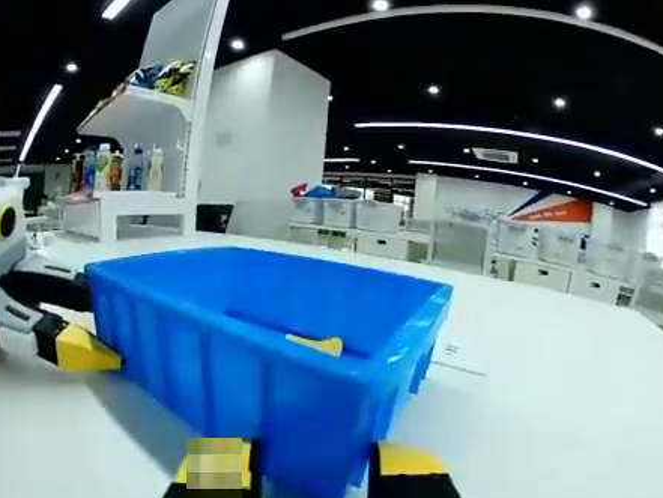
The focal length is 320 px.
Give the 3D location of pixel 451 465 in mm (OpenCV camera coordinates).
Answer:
(66, 111, 129)

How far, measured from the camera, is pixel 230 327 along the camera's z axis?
0.343 ft

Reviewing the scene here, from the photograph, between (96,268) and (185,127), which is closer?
(96,268)

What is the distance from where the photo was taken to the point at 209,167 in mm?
3109

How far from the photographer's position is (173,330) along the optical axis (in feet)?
0.415

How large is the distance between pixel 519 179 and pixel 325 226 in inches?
202.96

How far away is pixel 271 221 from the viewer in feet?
9.560

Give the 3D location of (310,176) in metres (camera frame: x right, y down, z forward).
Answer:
(-0.230, -0.821, 3.520)

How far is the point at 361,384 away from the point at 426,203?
603.6cm

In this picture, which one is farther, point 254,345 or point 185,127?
point 185,127

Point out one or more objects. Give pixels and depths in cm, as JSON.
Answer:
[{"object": "box", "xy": [268, 355], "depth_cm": 9.5}]

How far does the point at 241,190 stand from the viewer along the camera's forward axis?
114.50 inches

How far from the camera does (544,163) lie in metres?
5.215

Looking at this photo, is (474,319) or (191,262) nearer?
(191,262)

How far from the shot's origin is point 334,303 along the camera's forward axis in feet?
0.837

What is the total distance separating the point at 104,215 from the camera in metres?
0.818

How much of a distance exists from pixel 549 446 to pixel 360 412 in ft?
0.523

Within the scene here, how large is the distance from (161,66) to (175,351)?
1.268m
